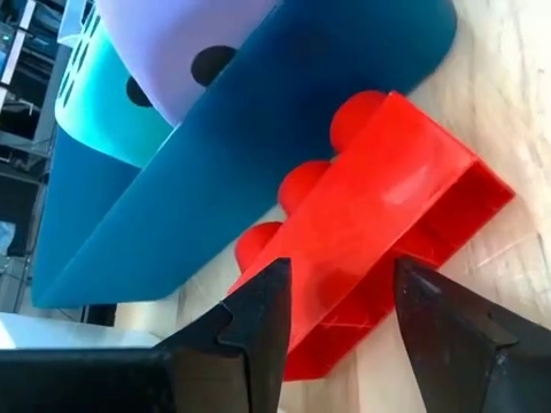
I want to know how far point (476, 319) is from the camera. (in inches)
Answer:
2.5 inches
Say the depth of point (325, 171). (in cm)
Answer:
12.0 centimeters
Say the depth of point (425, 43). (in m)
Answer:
0.123 meters
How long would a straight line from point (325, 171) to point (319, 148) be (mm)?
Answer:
36 millimeters
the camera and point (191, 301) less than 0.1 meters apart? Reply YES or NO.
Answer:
NO
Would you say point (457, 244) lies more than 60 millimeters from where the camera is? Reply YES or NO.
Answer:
YES
